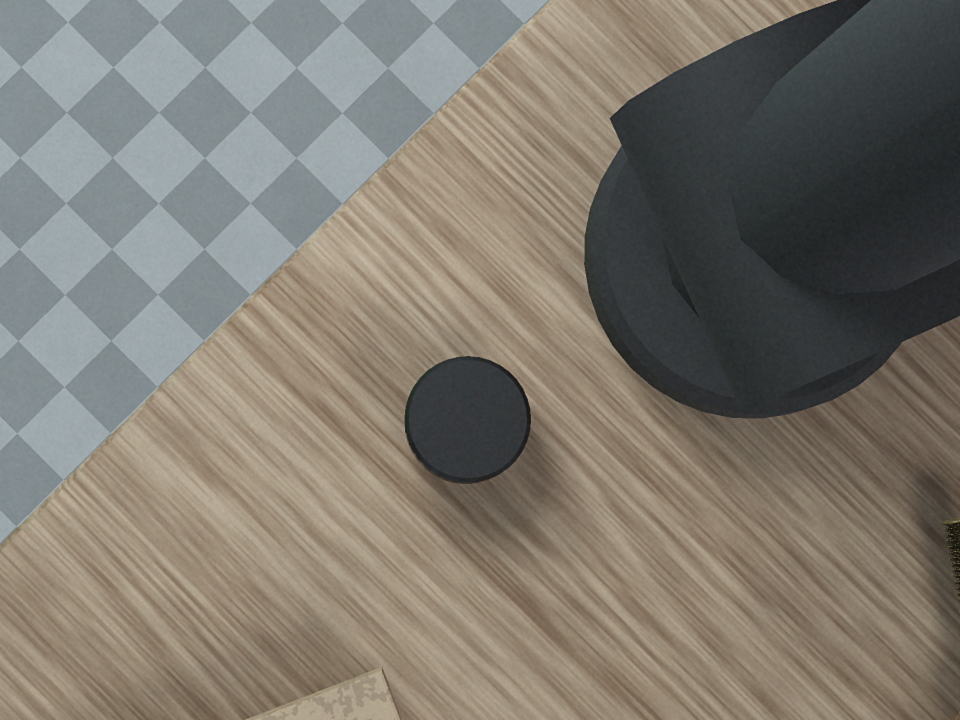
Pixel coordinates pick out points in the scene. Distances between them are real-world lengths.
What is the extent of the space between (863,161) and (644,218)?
212 mm

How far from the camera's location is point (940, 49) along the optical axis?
0.442 metres

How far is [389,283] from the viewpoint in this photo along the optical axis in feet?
2.417

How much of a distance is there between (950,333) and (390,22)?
690mm

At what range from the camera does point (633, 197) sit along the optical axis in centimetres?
70.6

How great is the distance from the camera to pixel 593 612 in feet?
2.397

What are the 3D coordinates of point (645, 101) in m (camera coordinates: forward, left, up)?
(0.603, -0.045, 0.070)

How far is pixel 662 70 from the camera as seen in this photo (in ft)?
2.445

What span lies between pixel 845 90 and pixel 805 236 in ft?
0.214

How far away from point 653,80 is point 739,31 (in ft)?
0.111

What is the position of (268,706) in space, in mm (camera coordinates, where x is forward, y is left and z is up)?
(725, 69, -113)

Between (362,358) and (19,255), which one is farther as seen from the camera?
(19,255)

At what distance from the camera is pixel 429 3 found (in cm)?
136.9

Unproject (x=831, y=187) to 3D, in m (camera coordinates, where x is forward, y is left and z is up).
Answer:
(0.521, -0.083, 0.041)

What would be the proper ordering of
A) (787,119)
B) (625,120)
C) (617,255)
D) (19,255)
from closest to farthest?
1. (787,119)
2. (625,120)
3. (617,255)
4. (19,255)

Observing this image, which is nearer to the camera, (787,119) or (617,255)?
(787,119)

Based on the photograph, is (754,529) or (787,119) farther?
(754,529)

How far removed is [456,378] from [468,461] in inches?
1.06

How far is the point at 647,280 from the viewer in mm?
704

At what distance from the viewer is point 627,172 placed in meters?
0.707

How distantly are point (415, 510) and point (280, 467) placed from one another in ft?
0.153

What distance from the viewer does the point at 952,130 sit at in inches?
17.82

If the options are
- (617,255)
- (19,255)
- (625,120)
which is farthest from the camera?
(19,255)
